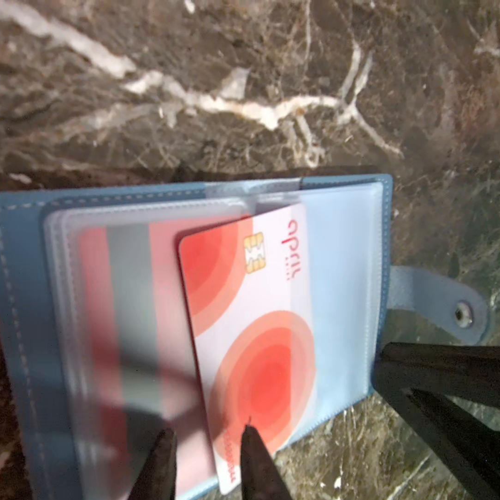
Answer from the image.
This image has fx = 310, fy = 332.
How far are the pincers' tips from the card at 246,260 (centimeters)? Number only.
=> 5.5
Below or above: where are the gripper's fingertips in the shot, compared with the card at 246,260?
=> below
